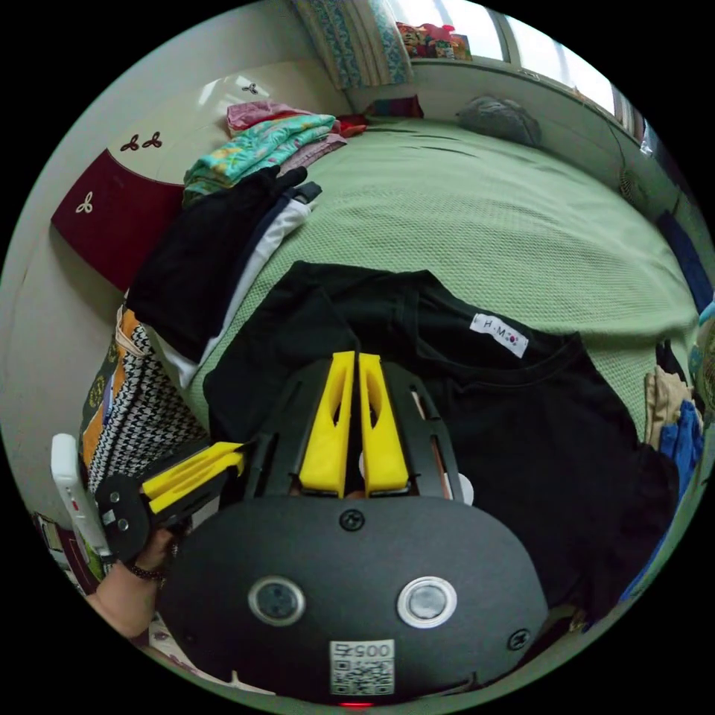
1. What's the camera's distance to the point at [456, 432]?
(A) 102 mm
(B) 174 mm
(B) 174 mm
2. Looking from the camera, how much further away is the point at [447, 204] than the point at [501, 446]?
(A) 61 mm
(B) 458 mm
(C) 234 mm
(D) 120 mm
(D) 120 mm
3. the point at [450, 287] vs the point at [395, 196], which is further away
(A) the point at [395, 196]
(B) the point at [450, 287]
(A) the point at [395, 196]
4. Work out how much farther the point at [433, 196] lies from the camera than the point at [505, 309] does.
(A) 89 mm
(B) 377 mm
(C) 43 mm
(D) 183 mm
(A) 89 mm
